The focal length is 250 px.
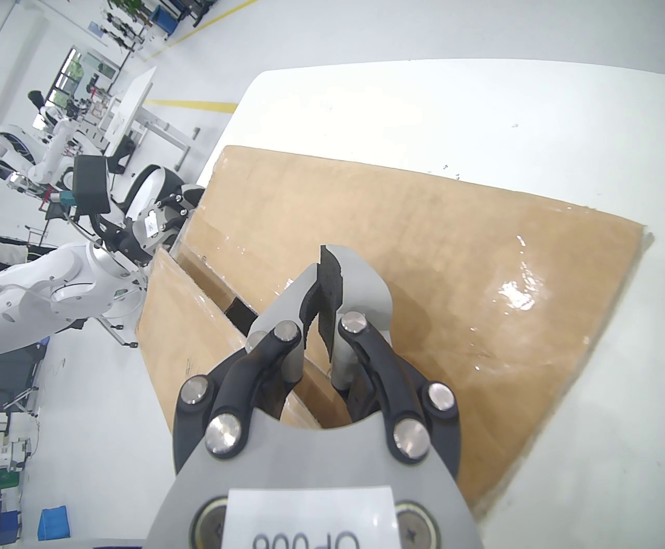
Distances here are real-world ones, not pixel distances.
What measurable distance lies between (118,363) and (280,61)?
9.060 ft

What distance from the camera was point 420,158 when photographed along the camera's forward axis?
0.307 m

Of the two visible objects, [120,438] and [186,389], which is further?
[120,438]

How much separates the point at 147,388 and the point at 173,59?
453.4 centimetres

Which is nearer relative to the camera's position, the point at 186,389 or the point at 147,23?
the point at 186,389

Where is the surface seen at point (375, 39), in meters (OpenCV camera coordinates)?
(0.291, -1.267, 1.347)

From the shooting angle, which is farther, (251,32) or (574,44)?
(251,32)

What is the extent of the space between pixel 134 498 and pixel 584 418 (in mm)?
2382

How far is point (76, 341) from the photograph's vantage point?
2.738 metres

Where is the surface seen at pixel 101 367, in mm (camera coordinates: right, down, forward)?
(-2047, 957, 2172)

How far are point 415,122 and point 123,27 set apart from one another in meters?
6.581

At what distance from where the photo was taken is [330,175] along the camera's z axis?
162 mm

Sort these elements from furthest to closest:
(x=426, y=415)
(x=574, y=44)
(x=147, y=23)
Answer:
(x=147, y=23)
(x=574, y=44)
(x=426, y=415)

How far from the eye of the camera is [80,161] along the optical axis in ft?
0.867

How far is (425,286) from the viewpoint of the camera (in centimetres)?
11.5

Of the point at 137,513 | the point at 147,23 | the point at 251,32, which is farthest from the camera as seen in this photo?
the point at 147,23

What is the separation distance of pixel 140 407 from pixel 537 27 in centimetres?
298.0

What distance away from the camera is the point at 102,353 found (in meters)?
2.219

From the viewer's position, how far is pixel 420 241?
0.397 feet

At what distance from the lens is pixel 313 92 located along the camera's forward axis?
48.0 centimetres

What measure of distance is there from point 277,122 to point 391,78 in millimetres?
262

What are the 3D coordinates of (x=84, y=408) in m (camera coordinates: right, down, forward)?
(-2.244, 1.365, 2.161)

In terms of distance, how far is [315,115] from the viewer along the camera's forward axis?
0.460 m
